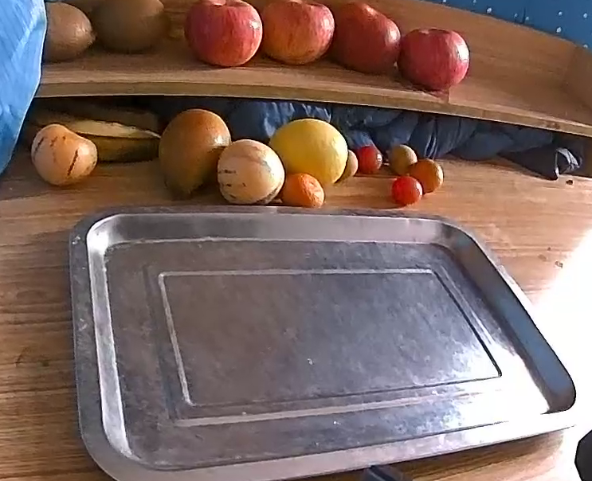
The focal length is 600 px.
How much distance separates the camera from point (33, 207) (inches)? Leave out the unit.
15.3
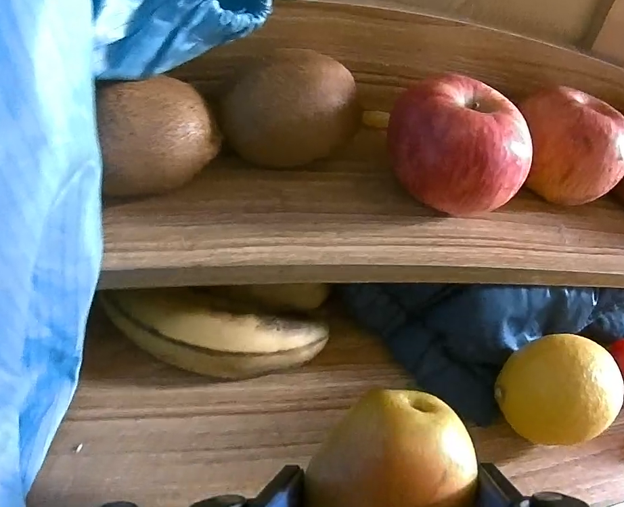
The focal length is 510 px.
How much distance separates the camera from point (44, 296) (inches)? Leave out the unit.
6.2
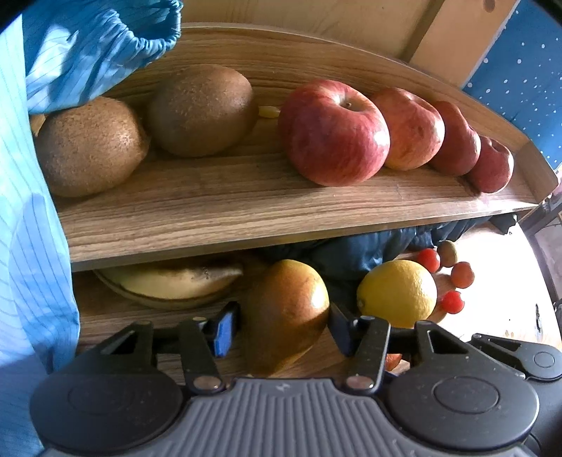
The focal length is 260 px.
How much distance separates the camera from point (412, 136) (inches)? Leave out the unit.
5.8
